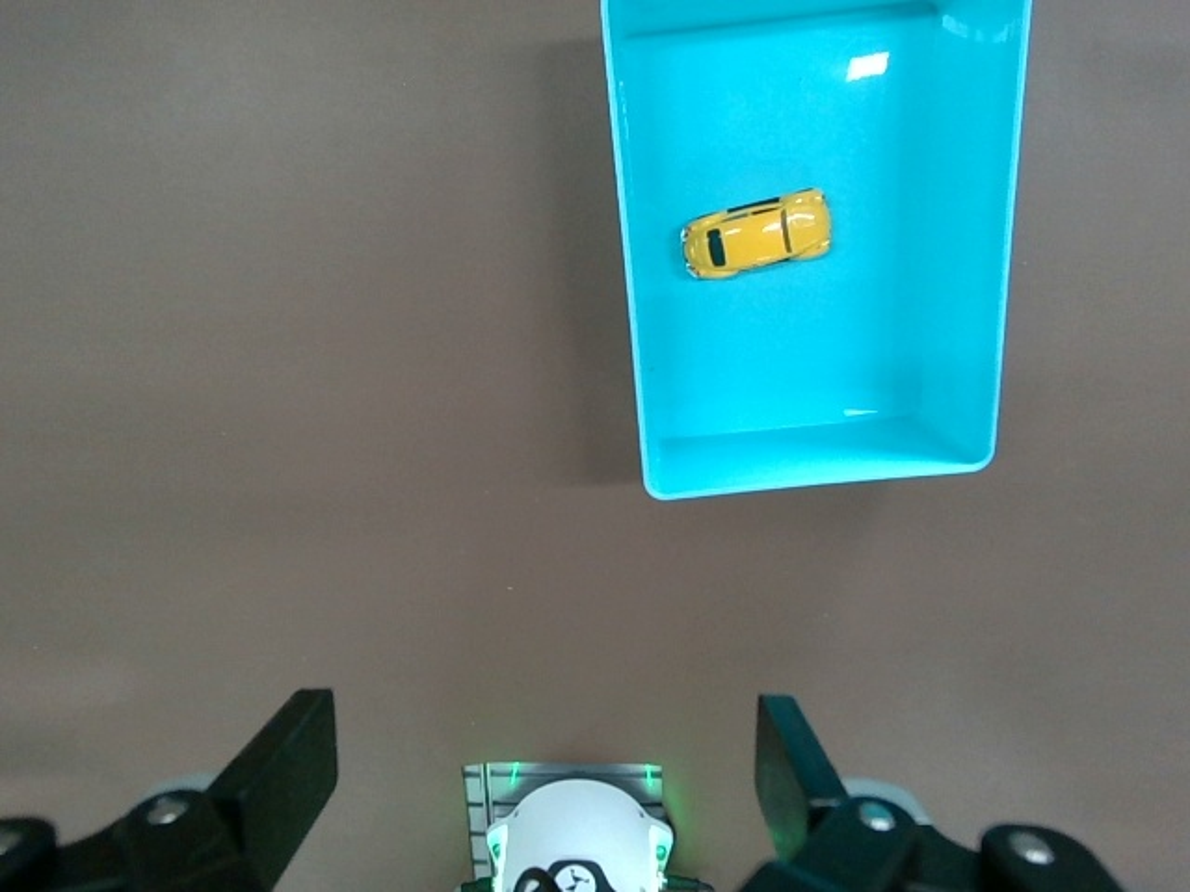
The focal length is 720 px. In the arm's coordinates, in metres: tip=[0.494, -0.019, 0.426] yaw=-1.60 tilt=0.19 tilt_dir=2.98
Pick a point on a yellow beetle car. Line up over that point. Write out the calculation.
Yellow beetle car: at (763, 233)
Spot straight below the gripper: (593, 359)
Error right in the image ≈ 0.122 m
Error up in the image ≈ 0.097 m
Image right, in the arm's axes = (cos(yaw), sin(yaw)) = (cos(-1.60), sin(-1.60)) = (-0.029, -1.000)
Image up, in the arm's axes = (-sin(yaw), cos(yaw)) = (1.000, -0.029)
Move = error right * image right + error up * image up = 0.122 * (-0.029, -1.000) + 0.097 * (1.000, -0.029) = (0.093, -0.125) m
Goal = tip + move = (0.494, -0.019) + (0.093, -0.125) = (0.587, -0.144) m
Distance to move = sqrt(0.093^2 + (-0.125)^2) = 0.156 m
Lined up to begin with (within 0.02 m)? 0.156 >= 0.02, so no
